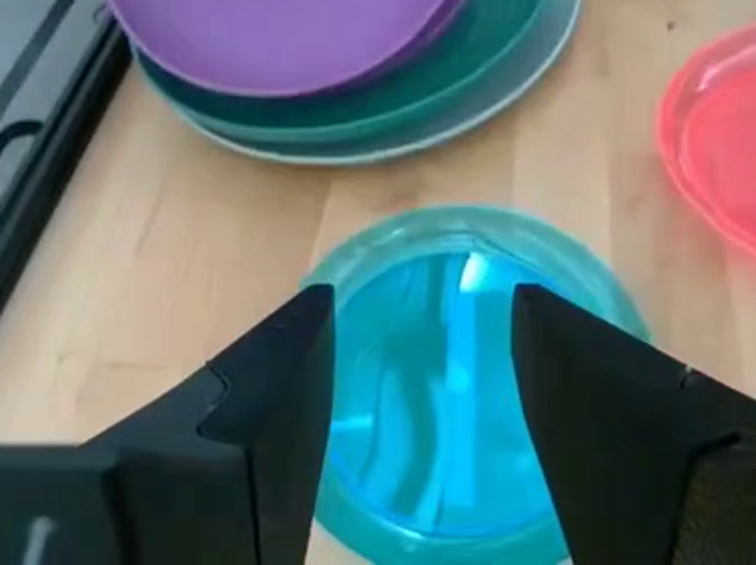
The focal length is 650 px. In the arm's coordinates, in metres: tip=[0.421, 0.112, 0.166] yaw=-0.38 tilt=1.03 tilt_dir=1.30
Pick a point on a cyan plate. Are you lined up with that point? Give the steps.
Cyan plate: pixel (448, 369)
Going straight down, the gripper lands at: (476, 537)
Offset right in the image ≈ -0.006 m
Offset up in the image ≈ 0.066 m
Image right, in the arm's axes = (cos(yaw), sin(yaw)) = (cos(-0.38), sin(-0.38)) = (0.929, -0.371)
Image up, in the arm's axes = (-sin(yaw), cos(yaw)) = (0.371, 0.929)
Move = offset right · image right + offset up · image up = -0.006 · (0.929, -0.371) + 0.066 · (0.371, 0.929) = (0.019, 0.064) m
New position = tip + move = (0.421, 0.112) + (0.019, 0.064) = (0.440, 0.176) m
Distance to move = √(0.019² + 0.064²) = 0.067 m
Lined up (within 0.02 m)? 0.067 ≥ 0.02, so no
